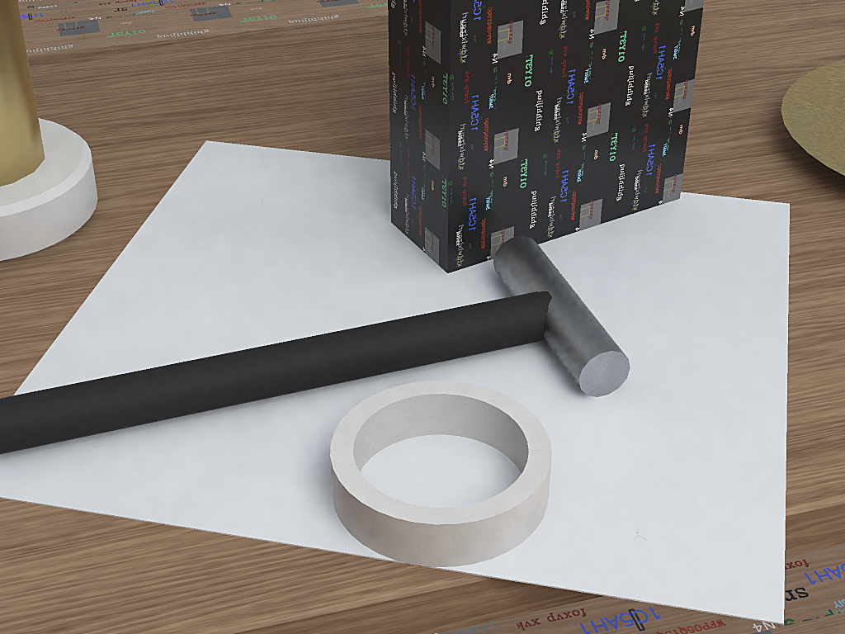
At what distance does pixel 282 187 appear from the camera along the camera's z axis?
836mm

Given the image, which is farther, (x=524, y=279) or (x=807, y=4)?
(x=807, y=4)

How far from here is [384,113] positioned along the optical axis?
36.19 inches

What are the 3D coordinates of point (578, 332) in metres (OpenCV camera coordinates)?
(0.075, 0.007, 0.669)

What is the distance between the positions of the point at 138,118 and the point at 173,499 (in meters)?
0.379

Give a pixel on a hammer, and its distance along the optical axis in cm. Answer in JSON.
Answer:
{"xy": [335, 359], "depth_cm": 65.9}

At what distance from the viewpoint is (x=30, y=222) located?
0.759 m

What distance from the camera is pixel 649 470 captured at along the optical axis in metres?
0.624

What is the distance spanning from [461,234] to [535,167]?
0.054m

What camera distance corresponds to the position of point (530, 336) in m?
0.690

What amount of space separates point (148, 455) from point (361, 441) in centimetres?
10.0

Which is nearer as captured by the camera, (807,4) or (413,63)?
(413,63)

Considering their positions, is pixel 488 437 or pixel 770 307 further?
pixel 770 307

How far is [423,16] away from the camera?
695mm

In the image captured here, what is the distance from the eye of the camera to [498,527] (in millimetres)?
570

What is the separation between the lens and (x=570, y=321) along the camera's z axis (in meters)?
0.676

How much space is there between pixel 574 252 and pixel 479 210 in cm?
6.6

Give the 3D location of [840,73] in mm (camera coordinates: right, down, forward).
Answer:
(282, -164, 934)
